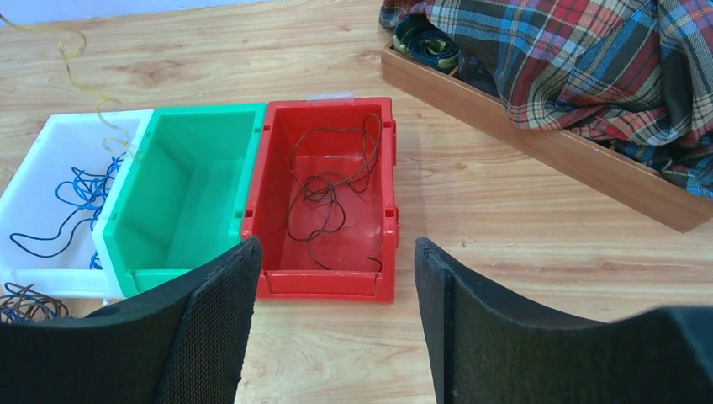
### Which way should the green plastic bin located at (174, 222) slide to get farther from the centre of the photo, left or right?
left

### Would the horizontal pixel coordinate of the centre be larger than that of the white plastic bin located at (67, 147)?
yes

